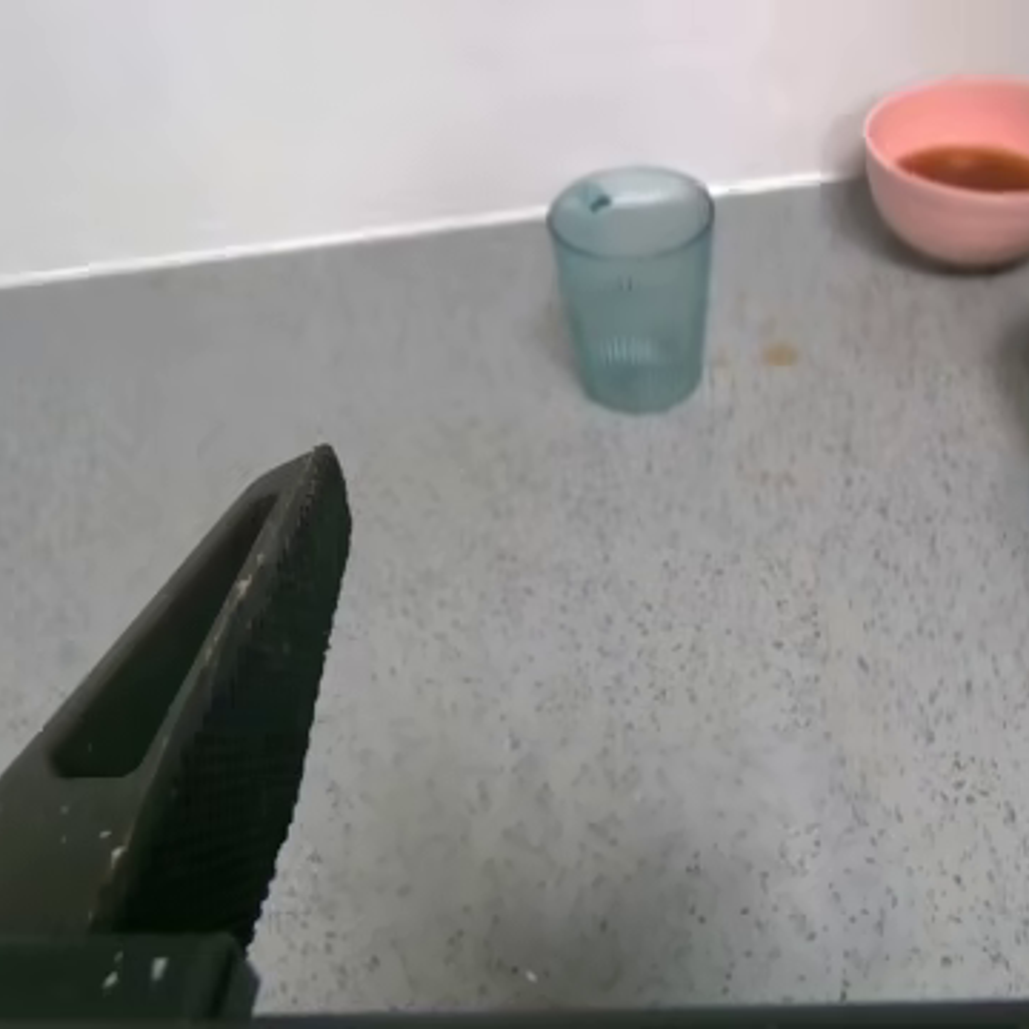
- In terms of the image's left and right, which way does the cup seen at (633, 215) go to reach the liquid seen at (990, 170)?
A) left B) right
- B
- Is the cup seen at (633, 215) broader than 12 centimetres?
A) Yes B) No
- B
